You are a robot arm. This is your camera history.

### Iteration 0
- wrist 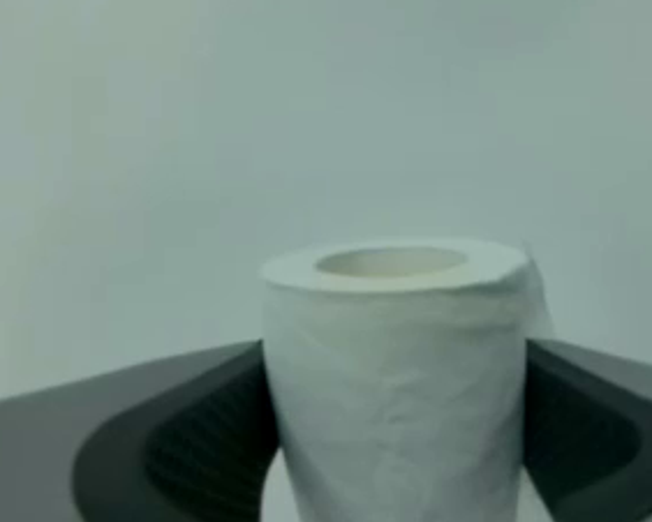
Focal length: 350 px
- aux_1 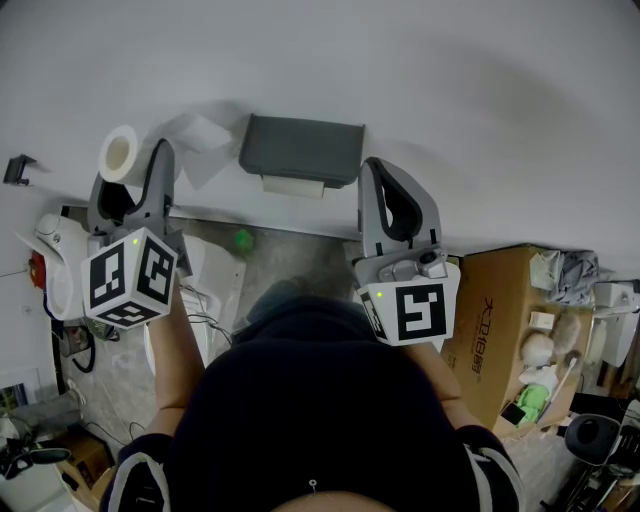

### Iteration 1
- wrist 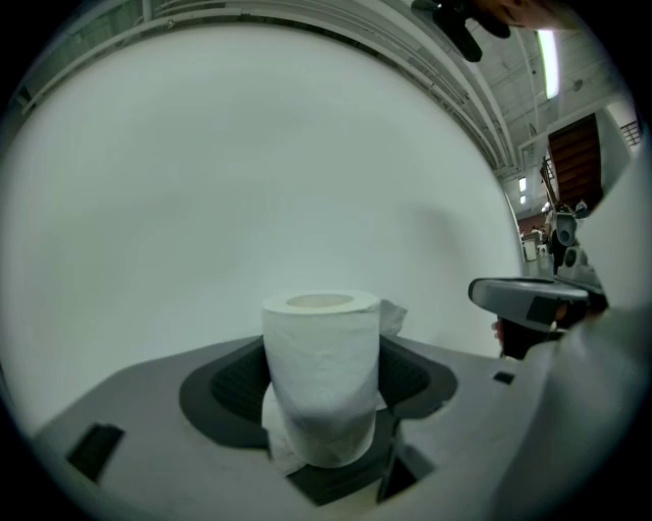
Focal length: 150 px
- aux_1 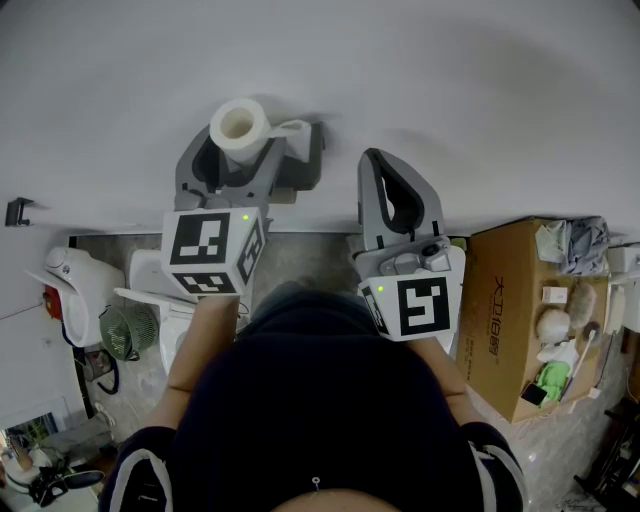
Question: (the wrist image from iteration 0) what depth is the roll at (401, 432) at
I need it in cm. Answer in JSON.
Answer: {"estimate_cm": 6.9}

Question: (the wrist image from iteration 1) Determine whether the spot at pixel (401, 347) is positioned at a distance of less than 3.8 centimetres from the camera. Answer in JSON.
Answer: {"estimate": false}

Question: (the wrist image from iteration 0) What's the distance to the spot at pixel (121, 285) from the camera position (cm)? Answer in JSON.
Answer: {"estimate_cm": 28.2}

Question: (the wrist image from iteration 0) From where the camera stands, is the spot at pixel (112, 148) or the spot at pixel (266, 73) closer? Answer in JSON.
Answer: {"estimate": "spot at pixel (266, 73)"}

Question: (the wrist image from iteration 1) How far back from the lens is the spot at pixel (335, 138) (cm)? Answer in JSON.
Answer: {"estimate_cm": 19.9}

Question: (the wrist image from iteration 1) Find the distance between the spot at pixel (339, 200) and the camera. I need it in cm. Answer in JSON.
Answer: {"estimate_cm": 18.2}

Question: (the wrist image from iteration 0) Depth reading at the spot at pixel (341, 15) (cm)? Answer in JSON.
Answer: {"estimate_cm": 23.5}

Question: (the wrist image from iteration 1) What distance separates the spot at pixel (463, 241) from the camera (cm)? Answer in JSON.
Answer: {"estimate_cm": 29.7}

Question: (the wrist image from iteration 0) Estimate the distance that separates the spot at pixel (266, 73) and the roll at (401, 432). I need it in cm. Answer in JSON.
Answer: {"estimate_cm": 26.4}

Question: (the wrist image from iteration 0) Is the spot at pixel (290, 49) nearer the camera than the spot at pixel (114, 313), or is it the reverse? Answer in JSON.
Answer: {"estimate": "spot at pixel (290, 49)"}

